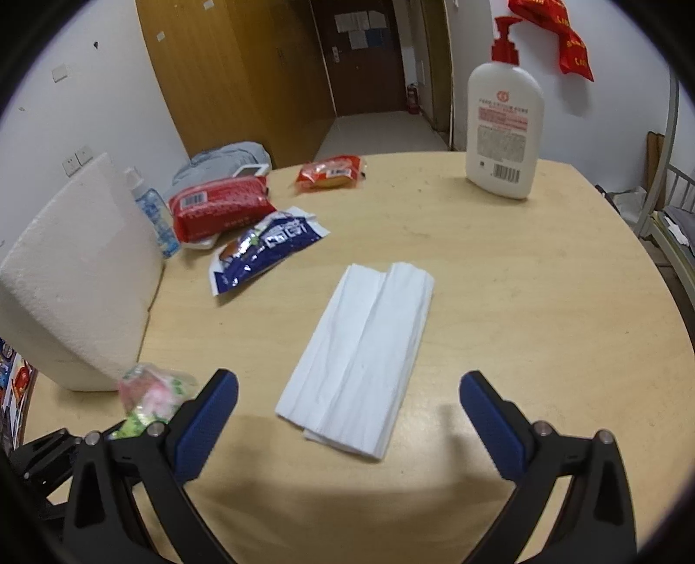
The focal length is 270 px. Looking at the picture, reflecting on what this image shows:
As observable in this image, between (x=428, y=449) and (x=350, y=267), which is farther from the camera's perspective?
(x=350, y=267)

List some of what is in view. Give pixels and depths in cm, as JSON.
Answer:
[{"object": "small spray bottle", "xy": [149, 208], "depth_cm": 23.3}, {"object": "white lotion pump bottle", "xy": [504, 121], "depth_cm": 17.6}]

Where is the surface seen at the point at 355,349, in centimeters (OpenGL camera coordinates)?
(0.4, -2.9, -13.8)

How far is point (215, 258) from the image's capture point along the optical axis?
0.794 ft

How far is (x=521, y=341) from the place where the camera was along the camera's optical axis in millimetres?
144

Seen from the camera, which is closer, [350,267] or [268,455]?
[268,455]

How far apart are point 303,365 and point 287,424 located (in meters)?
0.037

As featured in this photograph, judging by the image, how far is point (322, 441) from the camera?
128 millimetres

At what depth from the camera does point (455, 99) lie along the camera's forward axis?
4.884ft

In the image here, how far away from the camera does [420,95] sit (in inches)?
103.32

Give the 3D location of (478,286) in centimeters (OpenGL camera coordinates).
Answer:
(9.4, 0.7, -17.6)

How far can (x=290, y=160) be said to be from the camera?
66.42 inches

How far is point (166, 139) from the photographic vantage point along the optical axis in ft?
3.677

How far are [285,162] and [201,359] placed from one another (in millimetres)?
1720

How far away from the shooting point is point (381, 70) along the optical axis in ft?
8.514

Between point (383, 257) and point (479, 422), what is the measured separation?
0.149 meters

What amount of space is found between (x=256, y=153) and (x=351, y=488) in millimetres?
1560

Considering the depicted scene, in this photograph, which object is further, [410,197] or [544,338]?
[410,197]
